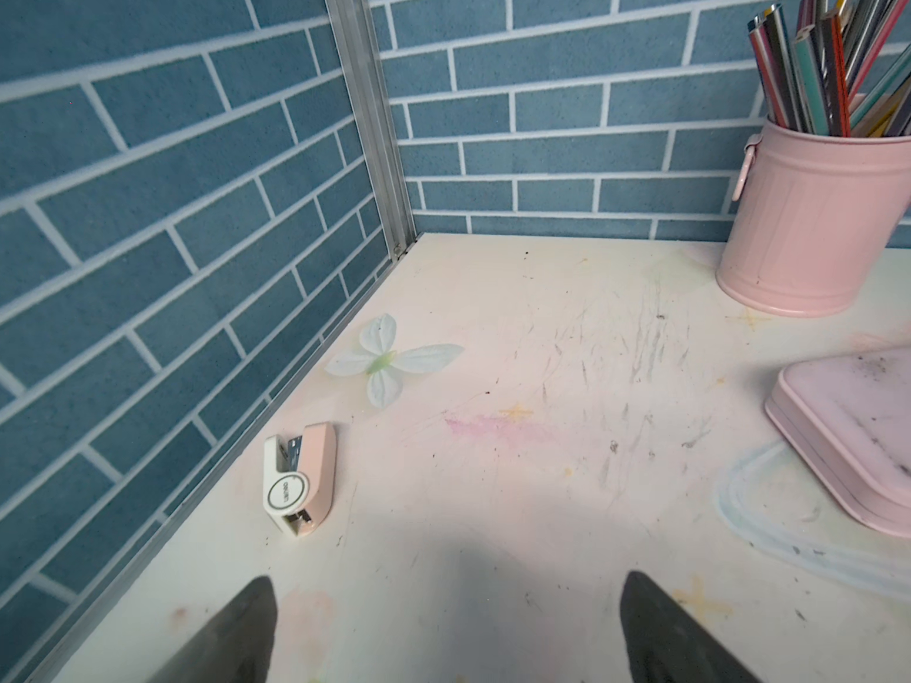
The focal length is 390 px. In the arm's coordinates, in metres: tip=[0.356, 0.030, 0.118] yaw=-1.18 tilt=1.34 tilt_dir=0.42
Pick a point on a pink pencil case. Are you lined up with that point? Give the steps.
Pink pencil case: pixel (901, 424)
Going straight down, the gripper lands: below the picture
Error right in the picture ~ 0.219 m
Error up in the picture ~ 0.089 m
Picture right, in the arm's axes = (cos(yaw), sin(yaw)) = (cos(-1.18), sin(-1.18)) = (0.381, -0.925)
Picture up, in the arm's axes = (-sin(yaw), cos(yaw)) = (0.925, 0.381)
Move = error right * picture right + error up * picture up = 0.219 * (0.381, -0.925) + 0.089 * (0.925, 0.381) = (0.166, -0.169) m
Goal = tip + move = (0.356, 0.030) + (0.166, -0.169) = (0.522, -0.139) m
Length of the move = sqrt(0.166**2 + (-0.169)**2) = 0.237 m
Lined up (within 0.02 m)? 0.237 >= 0.02, so no
